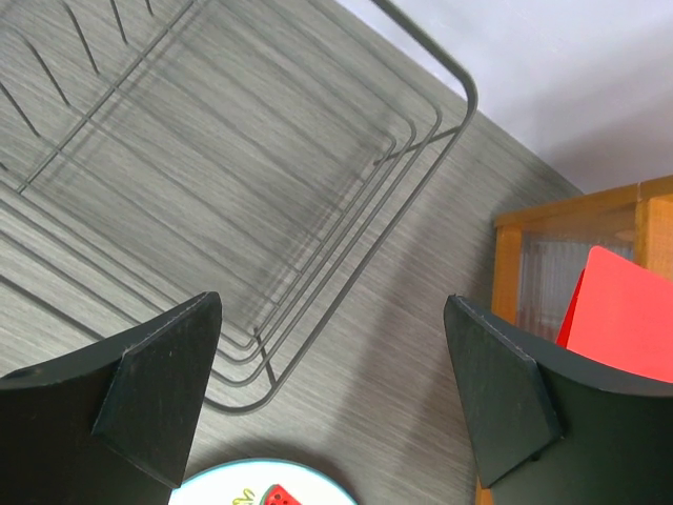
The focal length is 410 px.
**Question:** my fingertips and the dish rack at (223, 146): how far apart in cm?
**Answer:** Approximately 23.0 cm.

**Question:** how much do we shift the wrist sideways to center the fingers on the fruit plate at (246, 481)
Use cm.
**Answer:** 6.7 cm left.

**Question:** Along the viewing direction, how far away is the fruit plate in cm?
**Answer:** Maybe 31.4 cm.

